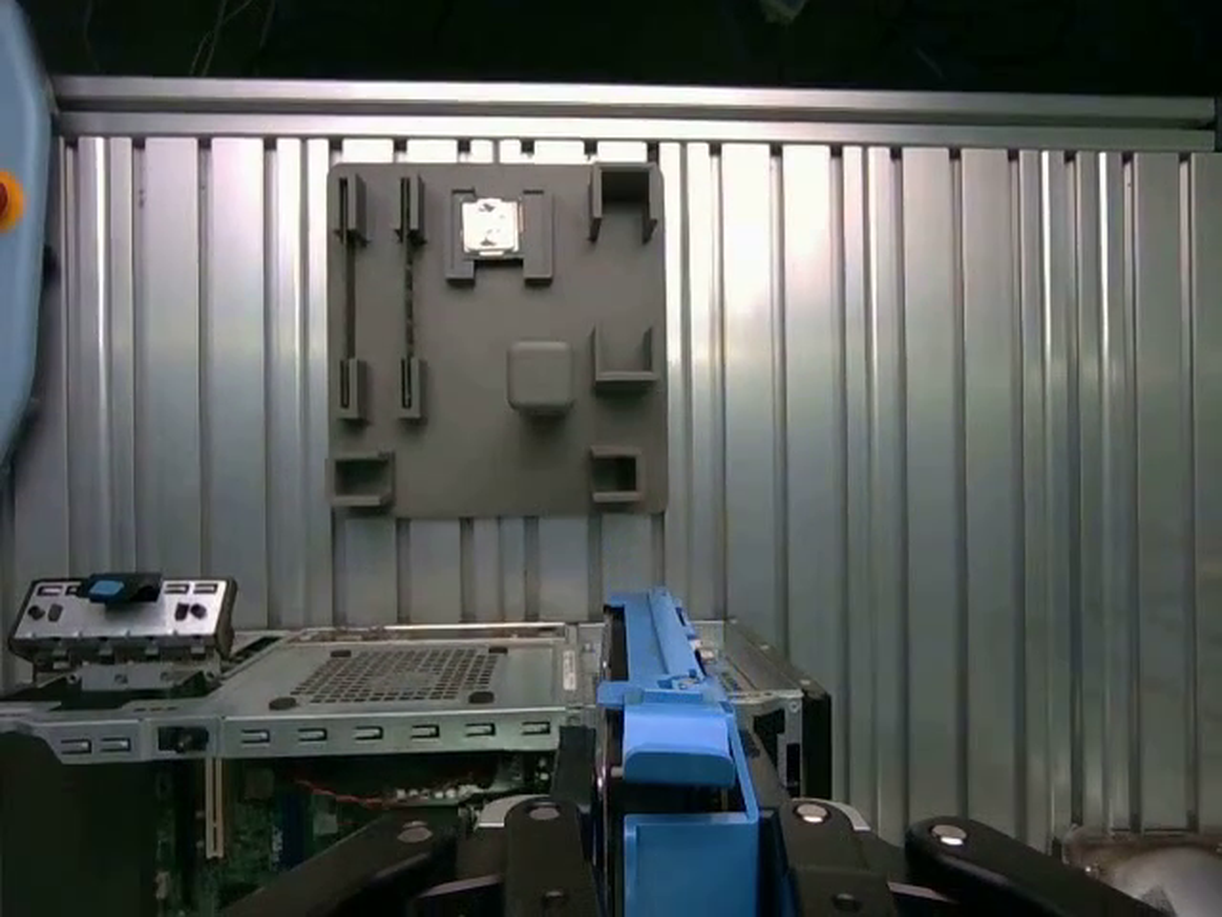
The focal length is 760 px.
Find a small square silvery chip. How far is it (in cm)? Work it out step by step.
Pixel: (489, 218)
Edge pixels: (490, 199), (490, 255)
Size in pixels = 255 - 199 = 56 px
Actual size ~ 3.3 cm
Depth = focal length * actual size / size in pixels = 760 * 3.3 / 56 = 44.8 cm
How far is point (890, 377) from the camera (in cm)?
48.5
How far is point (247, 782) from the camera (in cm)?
43.8
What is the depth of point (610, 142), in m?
0.474
